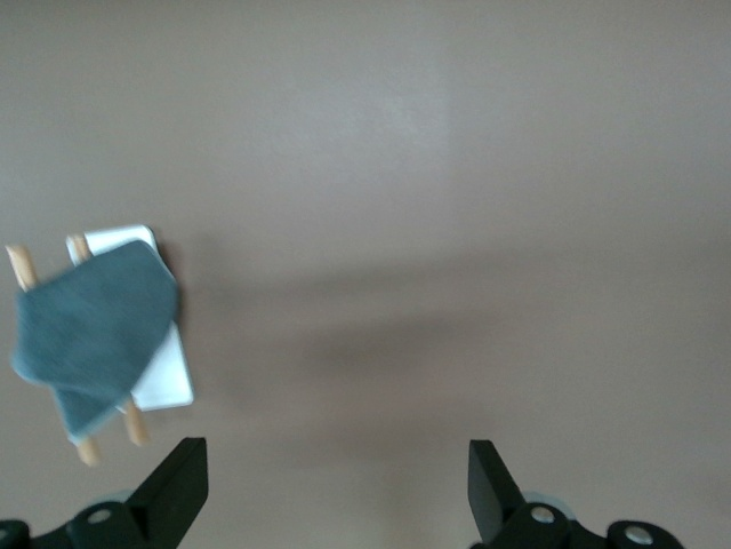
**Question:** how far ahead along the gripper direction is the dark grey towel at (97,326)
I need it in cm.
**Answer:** 31.2cm

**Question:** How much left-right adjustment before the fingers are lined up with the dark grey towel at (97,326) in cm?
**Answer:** Left 28.5cm

